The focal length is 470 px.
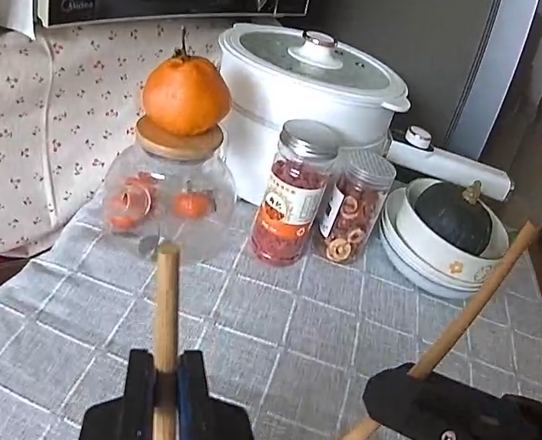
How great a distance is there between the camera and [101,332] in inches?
14.70

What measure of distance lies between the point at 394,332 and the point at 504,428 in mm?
365

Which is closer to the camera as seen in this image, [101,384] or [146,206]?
[101,384]

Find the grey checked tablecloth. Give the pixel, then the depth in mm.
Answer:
(48,378), 321 mm

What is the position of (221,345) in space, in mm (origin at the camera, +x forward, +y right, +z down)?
(400, -41, 109)

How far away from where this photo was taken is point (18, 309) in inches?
14.29

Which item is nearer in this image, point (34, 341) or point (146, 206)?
point (34, 341)

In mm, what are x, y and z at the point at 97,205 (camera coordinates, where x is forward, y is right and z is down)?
(503, -193, -18)

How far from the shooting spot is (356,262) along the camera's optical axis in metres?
0.545

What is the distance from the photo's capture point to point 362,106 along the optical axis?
482 millimetres

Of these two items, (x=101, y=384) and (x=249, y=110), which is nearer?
(x=101, y=384)

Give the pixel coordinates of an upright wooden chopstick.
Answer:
(165, 314)

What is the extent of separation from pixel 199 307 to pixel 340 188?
0.196 metres

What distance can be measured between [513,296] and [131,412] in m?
0.613

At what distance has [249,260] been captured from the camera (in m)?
0.496

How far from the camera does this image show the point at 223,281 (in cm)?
46.3

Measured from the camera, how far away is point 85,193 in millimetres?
630

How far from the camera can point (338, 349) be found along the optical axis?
0.433 metres

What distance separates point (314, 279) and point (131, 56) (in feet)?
1.242
